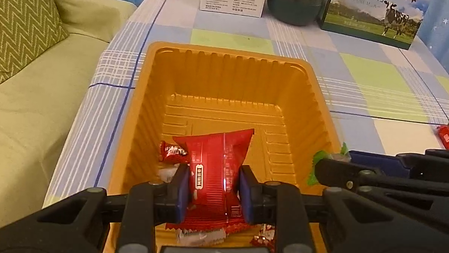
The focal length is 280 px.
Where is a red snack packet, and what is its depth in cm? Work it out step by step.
Position in the image: (214, 162)
Edges: (207, 231), (213, 133)
Apparent size = √((213 − 207)² + (231 − 133)²) = 98 px
True size ≈ 5.3 cm
Distance = focal length × true size / apparent size = 280 × 5.3 / 98 = 15.1 cm
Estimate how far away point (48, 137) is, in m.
0.68
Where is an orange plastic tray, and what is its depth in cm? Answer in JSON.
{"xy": [302, 90], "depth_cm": 34.6}
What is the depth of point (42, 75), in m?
0.83
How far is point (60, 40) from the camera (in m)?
0.96
